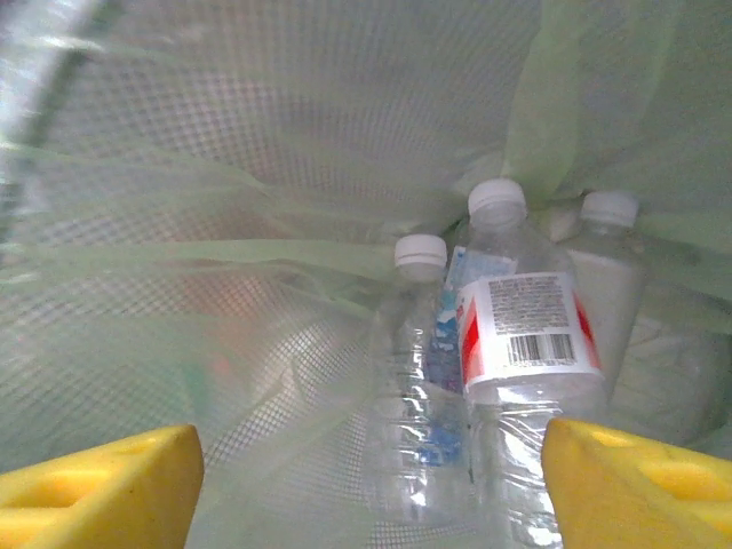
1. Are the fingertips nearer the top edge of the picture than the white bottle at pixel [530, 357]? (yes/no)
No.
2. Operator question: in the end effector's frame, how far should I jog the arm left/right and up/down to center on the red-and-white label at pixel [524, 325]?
Right: 2.7 in; down: 1.3 in.
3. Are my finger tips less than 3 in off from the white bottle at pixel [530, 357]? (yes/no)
No.
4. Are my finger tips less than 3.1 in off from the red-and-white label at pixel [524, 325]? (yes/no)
No.
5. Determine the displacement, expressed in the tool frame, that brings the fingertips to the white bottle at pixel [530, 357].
Right: 2.7 in; down: 1.6 in; forward: 3.5 in.
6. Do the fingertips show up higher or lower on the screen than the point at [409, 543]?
Higher.
